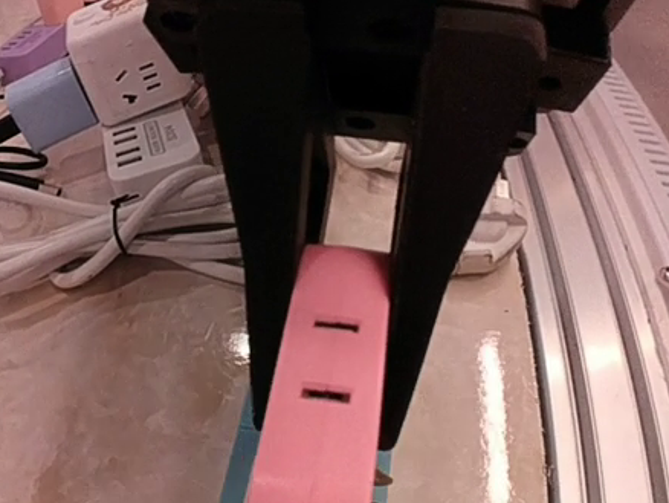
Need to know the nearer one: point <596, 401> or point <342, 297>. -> point <342, 297>
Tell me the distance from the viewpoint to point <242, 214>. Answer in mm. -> 92
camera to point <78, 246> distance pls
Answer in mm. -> 224
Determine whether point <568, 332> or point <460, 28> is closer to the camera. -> point <460, 28>
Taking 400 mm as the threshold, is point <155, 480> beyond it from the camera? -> no
